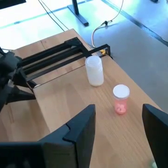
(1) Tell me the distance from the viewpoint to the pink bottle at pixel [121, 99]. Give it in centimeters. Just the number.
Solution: 23.4
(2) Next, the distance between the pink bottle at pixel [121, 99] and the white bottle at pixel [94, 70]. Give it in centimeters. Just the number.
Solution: 8.6
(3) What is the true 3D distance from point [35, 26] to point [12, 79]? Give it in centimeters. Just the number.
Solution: 232.0
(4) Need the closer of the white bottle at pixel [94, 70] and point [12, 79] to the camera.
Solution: white bottle at pixel [94, 70]
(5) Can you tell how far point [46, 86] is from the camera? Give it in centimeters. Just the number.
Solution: 35.3
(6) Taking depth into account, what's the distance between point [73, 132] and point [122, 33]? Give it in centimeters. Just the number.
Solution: 220.6
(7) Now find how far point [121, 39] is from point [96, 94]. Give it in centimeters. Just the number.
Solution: 185.5
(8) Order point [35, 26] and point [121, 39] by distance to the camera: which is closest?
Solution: point [121, 39]
